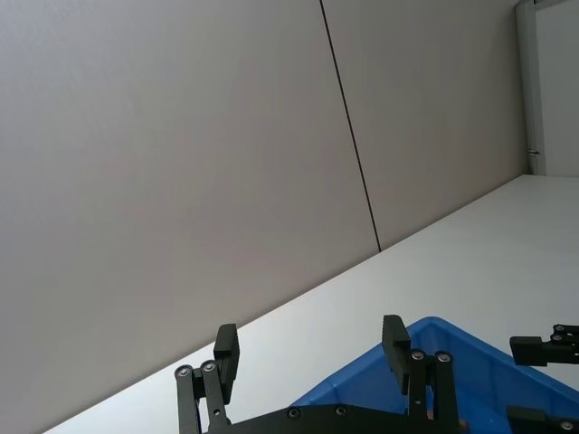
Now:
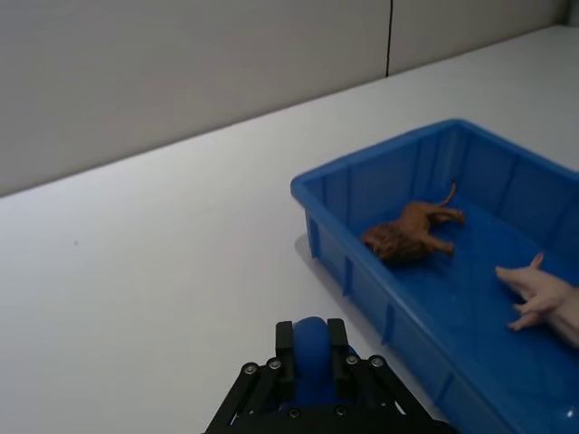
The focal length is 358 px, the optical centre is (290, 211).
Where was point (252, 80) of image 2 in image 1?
[258, 282]
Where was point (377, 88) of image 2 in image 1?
[372, 264]
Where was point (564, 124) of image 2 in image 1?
[552, 282]
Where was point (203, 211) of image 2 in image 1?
out of view
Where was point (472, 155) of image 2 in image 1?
[454, 350]
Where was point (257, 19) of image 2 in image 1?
[254, 235]
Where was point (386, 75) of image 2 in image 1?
[380, 249]
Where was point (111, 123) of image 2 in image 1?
[136, 344]
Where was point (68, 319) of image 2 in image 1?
out of view
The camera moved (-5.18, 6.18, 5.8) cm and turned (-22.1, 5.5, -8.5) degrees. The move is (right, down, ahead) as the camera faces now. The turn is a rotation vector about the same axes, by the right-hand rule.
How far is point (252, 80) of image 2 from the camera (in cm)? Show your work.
Same point in image 1: (258, 282)
Lens distortion: small
Corrected for the turn = (258, 282) rotated by (22.1, -5.5, 8.5) degrees = (223, 134)
Disparity in y = 134 - 80 = 54 px
Pixels from centre = 134 - 211 = -77 px
Depth = (focal length * move down - pixels from centre * move ahead) / disparity = (358 * 6.18 - (-77) * 5.8) / 54 = (2212.44 - (-446.6)) / 54 = 2659.04 / 54 = 49.2 cm
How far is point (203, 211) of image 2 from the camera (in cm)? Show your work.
Same point in image 1: out of view, so can't triangulate
Estimated depth: about 35.6 cm
